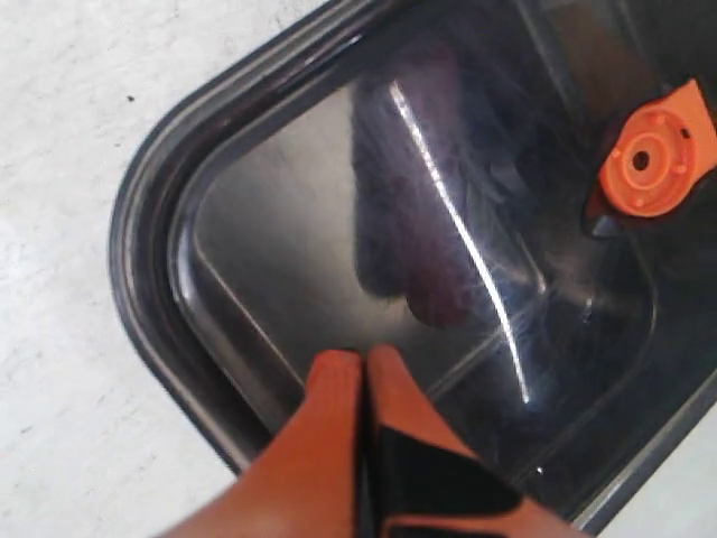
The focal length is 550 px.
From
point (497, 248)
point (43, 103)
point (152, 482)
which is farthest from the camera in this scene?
point (497, 248)

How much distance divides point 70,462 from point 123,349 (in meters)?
0.038

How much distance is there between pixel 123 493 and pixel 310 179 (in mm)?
117

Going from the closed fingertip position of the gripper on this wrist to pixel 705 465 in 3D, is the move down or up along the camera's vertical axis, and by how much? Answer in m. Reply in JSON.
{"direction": "down", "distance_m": 0.078}

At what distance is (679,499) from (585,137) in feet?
0.625

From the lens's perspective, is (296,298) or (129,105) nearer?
(129,105)

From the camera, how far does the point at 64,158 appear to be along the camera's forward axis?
15.9 cm

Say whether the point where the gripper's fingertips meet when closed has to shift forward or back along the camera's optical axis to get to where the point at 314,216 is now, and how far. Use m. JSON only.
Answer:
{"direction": "forward", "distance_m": 0.063}

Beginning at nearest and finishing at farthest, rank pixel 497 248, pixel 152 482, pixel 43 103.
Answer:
pixel 43 103 → pixel 152 482 → pixel 497 248

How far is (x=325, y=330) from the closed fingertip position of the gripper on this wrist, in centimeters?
6.9

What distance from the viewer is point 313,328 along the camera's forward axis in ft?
0.610

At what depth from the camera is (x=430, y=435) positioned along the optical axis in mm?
81

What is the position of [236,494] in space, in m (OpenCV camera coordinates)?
(-0.014, 0.030, 0.067)

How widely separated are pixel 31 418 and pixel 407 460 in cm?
14.0

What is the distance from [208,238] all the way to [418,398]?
102 mm

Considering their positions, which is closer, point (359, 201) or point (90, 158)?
point (90, 158)

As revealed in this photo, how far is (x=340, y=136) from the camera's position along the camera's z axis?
182 millimetres

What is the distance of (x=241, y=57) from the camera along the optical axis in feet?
0.564

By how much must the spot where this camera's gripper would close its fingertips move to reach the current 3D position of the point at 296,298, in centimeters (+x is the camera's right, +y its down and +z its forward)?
(-2.2, -1.4, 6.4)

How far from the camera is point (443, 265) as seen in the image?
7.83 inches

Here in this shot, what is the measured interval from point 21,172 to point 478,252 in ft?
0.486

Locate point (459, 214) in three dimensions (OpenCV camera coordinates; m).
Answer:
(0.037, -0.011, 0.199)

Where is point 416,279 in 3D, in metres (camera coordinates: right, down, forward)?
(0.021, 0.013, 0.196)

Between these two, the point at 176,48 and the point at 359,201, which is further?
the point at 359,201

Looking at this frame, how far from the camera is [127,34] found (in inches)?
6.33

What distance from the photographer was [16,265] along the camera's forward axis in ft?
0.521

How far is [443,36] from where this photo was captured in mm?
189
